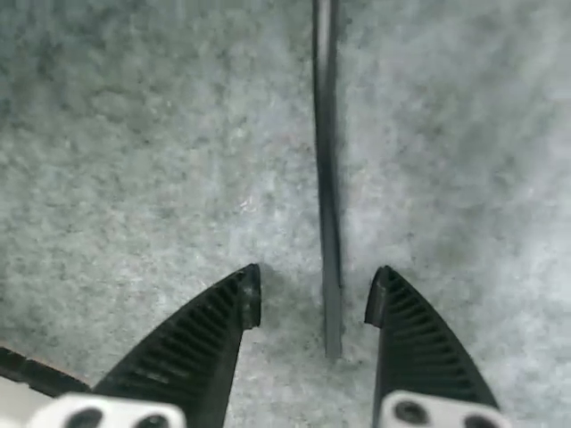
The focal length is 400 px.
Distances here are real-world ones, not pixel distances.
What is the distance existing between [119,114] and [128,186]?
2.0cm

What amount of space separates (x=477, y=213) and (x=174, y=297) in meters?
0.095

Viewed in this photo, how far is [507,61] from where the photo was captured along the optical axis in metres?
0.097

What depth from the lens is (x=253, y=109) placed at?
102mm

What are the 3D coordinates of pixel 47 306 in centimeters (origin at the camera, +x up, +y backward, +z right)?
(-3.0, -13.1, -8.0)

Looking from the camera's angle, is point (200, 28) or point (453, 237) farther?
point (453, 237)

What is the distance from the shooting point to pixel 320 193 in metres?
0.111

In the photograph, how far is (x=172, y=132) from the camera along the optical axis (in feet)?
0.345

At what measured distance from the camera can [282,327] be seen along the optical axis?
0.439 ft

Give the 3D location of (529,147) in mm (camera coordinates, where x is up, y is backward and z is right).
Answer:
(18, -106, 62)

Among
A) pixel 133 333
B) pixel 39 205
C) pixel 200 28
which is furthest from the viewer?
pixel 133 333

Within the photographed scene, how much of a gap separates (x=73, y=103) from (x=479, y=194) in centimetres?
11.0

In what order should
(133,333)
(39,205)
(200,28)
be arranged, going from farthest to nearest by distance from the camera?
(133,333) > (39,205) > (200,28)

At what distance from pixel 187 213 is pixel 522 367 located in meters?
0.125

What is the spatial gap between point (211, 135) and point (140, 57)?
24 millimetres

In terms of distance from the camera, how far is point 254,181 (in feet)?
0.364

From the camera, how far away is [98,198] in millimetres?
114

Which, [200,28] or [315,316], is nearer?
[200,28]

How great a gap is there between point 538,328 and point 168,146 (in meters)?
0.129

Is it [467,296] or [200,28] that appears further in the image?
[467,296]

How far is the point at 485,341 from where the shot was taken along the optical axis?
0.135 meters

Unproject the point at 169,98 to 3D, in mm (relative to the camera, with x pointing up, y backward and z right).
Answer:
(29, -101, -31)

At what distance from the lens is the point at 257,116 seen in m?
0.103
